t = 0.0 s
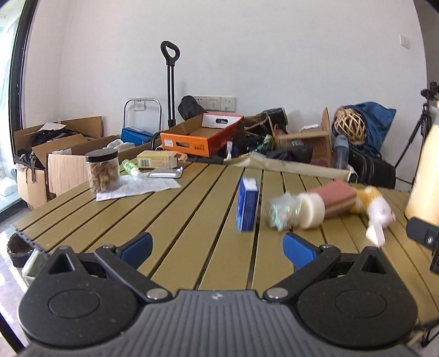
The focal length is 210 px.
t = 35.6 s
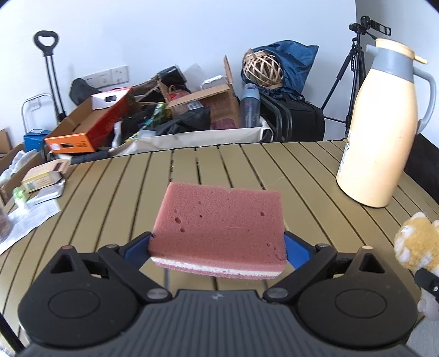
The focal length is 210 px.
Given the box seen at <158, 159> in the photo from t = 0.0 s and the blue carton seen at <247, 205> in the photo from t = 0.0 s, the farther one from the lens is the box.
